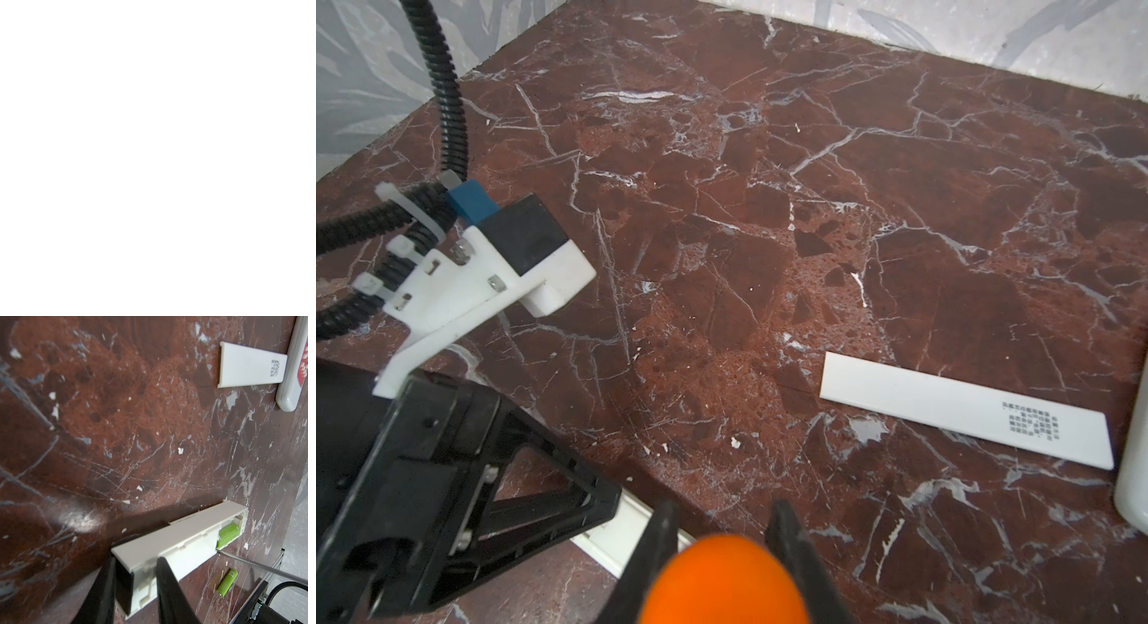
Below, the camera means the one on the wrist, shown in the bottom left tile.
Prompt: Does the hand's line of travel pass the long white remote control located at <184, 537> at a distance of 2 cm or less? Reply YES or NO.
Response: NO

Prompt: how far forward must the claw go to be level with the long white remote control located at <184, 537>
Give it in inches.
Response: 0.8 in

